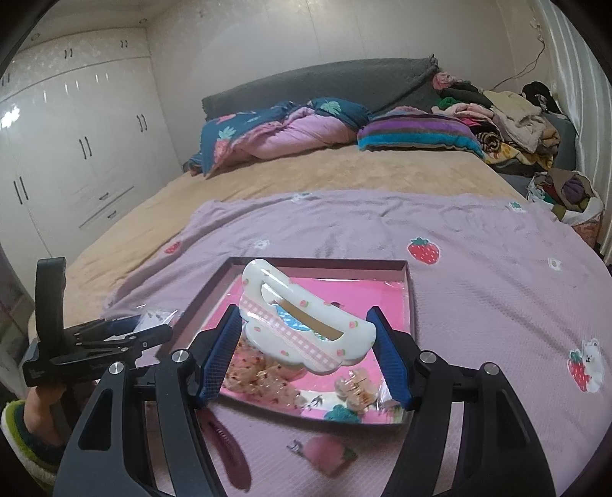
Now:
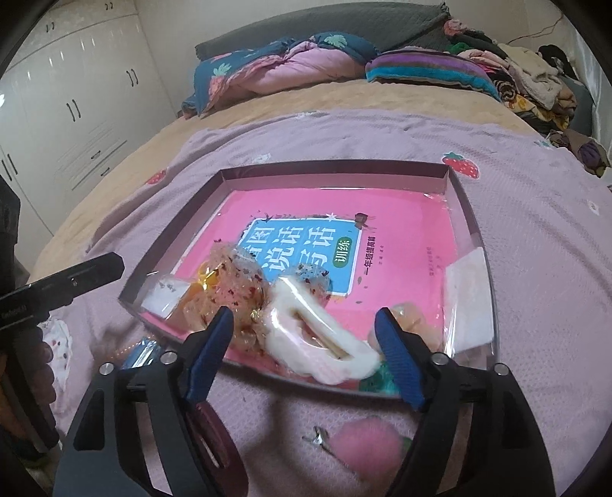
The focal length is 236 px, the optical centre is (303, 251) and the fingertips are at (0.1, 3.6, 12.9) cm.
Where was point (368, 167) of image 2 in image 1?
[344, 264]
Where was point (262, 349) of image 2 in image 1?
[262, 393]
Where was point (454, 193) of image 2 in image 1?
[407, 285]
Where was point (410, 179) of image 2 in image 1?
[376, 272]
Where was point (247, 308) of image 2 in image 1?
[255, 370]
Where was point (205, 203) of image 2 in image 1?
[217, 285]
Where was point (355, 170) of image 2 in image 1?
[335, 266]
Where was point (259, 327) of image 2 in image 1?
[262, 381]
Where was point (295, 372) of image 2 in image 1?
[284, 407]
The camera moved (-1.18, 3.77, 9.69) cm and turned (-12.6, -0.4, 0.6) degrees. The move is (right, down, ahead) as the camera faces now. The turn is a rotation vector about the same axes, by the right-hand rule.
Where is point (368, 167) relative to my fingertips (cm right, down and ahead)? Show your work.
Match in image 1: (344, 264)
Lens distortion: too large to triangulate
Estimated depth ~ 24.9 cm
Right of the camera ~ 7.3 cm
Down from the camera ~ -9.5 cm
From the fingertips = (right, down, depth) - fingertips = (7.3, -9.5, 24.9) - (0.1, 3.6, 12.9) = (7.2, -13.1, 12.0) cm
Between the fingers? no
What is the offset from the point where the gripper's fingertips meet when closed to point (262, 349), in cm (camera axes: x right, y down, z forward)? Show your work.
Match in image 1: (262, 393)
Lens distortion: too large to triangulate
Estimated depth ~ 13.5 cm
Right of the camera ~ -2.5 cm
Down from the camera ~ 6.1 cm
From the fingertips = (right, down, depth) - fingertips = (-2.5, 6.1, 13.5) - (0.1, 3.6, 12.9) = (-2.6, 2.5, 0.6) cm
Between the fingers? no
